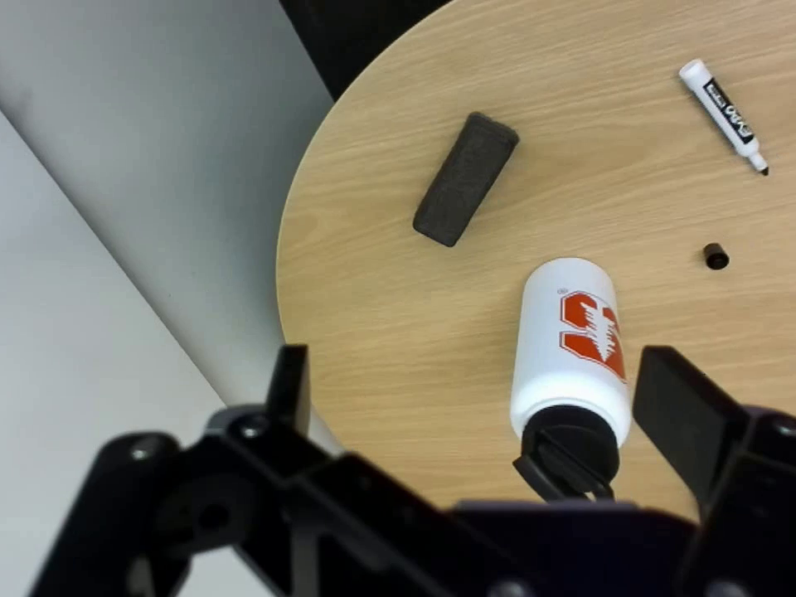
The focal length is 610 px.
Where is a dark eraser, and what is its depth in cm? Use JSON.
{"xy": [467, 179], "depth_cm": 57.3}
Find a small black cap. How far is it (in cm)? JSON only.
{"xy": [715, 257], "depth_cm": 55.5}
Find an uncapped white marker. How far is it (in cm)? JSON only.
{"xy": [725, 115], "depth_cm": 49.8}
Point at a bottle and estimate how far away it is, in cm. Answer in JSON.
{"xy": [560, 339], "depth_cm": 49.7}
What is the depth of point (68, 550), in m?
0.084
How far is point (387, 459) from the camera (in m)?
0.832
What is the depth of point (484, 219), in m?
0.614
